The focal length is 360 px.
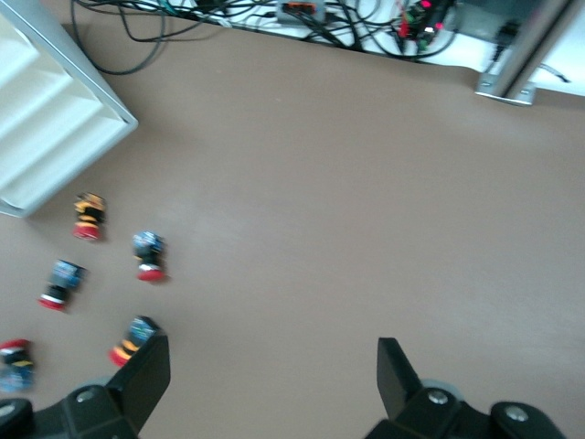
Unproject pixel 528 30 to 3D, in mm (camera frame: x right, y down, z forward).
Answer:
(290, -239, 436)

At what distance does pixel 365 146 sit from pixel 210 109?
0.29 metres

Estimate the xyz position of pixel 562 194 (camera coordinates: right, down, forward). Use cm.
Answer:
(39.2, -4.3, 51.5)

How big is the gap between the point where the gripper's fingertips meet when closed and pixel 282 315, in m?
0.38

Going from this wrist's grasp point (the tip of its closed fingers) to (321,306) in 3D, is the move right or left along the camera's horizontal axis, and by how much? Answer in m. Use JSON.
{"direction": "right", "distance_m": 0.049}

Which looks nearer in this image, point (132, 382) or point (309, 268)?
point (132, 382)

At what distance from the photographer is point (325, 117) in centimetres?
61.0

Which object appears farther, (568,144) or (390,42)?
(390,42)

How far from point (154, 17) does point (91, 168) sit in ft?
1.13

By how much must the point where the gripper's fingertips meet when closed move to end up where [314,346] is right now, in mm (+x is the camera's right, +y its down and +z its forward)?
(39, 118, 355)

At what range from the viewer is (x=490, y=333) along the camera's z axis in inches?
19.12

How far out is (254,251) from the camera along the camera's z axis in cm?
57.1

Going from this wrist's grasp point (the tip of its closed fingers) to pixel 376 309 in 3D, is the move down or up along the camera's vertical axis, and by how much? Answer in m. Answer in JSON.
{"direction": "down", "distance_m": 0.064}

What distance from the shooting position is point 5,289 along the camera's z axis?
0.63 m

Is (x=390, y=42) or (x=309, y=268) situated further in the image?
(x=390, y=42)

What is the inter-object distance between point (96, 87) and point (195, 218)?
261mm

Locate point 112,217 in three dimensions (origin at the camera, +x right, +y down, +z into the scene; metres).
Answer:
(-0.327, -0.011, 0.631)

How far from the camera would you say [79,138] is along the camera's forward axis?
0.62 meters

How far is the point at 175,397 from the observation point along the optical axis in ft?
1.75

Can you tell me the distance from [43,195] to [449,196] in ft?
2.35

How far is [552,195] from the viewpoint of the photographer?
1.696 ft

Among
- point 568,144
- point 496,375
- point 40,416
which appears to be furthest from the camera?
point 568,144

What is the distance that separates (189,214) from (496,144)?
0.51 m

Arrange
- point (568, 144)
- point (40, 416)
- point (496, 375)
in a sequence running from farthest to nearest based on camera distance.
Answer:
point (568, 144)
point (496, 375)
point (40, 416)

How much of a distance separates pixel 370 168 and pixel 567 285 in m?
0.32

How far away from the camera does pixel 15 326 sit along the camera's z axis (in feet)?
2.00

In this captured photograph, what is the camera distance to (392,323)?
1.672 ft
